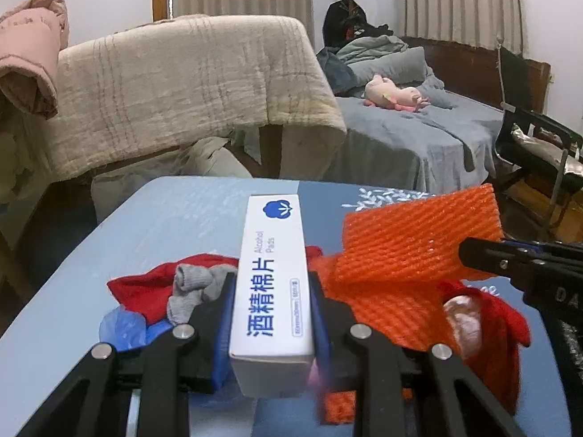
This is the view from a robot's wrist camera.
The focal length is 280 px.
Query: If the blue glove at pixel 122,326 stays put, which way does the white alcohol-pad box at pixel 271,234 go to reach it, right or left?
Result: left
Query: Hey, in this wrist-cam shot, is the blue glove at pixel 122,326 down or up from the white alcohol-pad box at pixel 271,234?
Result: down
Query: So if the white alcohol-pad box at pixel 271,234 were to go to where the grey sock at pixel 190,283 is, what's that move in the camera's left/right, up/down and forward/back? (Unit: mm) Roughly is fine. Use signs: + is right and up and forward.
Result: (-59, -40, 53)
Query: Is the measured width of the white alcohol-pad box at pixel 271,234 above 60mm? Reply YES or NO.
Result: NO.
